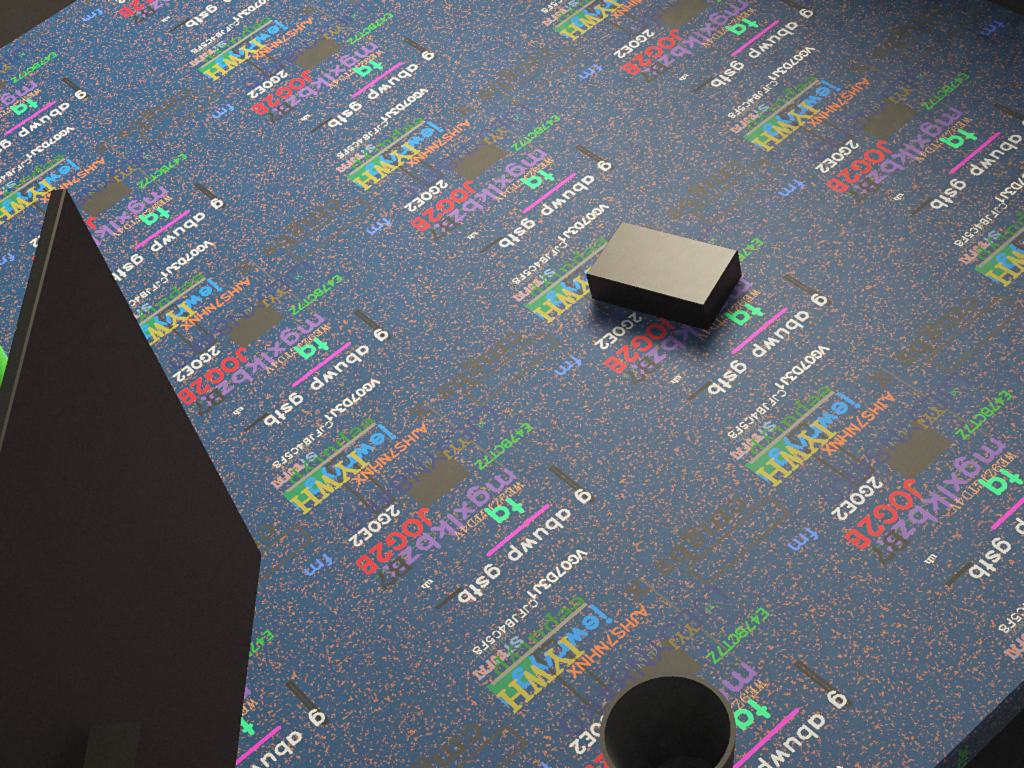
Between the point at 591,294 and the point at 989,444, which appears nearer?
the point at 989,444

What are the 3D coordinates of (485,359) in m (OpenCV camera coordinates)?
(-0.020, -0.018, 1.309)

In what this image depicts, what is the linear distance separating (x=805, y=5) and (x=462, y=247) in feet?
1.219

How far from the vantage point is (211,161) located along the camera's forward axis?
4.997 feet

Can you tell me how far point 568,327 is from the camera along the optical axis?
4.306 feet

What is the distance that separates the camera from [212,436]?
4.311 feet

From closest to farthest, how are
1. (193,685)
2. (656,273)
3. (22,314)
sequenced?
(22,314)
(193,685)
(656,273)

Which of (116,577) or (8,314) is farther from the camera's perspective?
(8,314)

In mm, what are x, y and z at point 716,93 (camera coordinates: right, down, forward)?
(167, -237, 1448)

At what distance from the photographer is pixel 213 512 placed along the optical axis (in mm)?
1035

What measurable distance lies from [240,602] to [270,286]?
0.403 meters

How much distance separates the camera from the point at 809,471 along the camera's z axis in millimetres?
1183

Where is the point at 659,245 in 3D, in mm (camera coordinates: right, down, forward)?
(109, -102, 1309)

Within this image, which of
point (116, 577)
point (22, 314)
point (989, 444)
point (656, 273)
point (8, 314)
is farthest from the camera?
point (8, 314)

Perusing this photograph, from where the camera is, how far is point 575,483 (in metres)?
1.217

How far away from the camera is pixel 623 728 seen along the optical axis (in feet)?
3.357

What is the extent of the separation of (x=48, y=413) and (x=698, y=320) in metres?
0.575

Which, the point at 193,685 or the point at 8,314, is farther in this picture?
the point at 8,314

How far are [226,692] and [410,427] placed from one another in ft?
1.028

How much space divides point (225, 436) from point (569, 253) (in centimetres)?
29.5

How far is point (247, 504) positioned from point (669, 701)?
378 millimetres

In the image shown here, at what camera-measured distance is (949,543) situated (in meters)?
1.125

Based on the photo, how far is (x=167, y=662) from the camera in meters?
0.933
